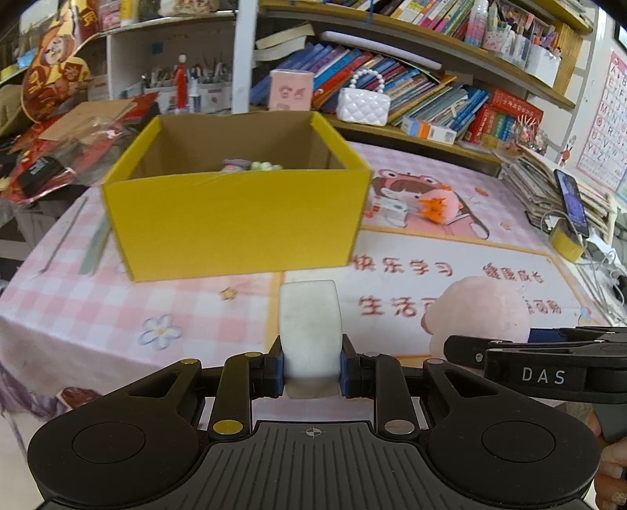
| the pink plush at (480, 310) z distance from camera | 171 millimetres |
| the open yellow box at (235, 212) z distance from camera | 236 millimetres |
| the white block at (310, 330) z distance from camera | 124 millimetres |
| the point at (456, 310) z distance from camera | 185 millimetres |
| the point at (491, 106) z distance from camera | 646 millimetres |
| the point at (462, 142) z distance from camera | 672 millimetres |
